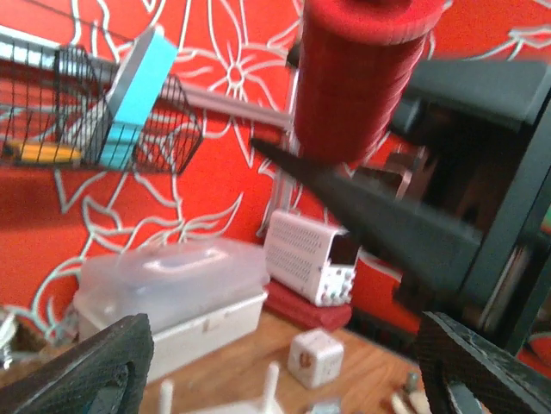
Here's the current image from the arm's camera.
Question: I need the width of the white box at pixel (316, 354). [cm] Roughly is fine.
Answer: 8 cm

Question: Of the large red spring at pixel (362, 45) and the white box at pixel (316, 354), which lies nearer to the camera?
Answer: The large red spring

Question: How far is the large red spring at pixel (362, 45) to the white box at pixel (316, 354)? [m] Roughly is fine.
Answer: 0.46 m

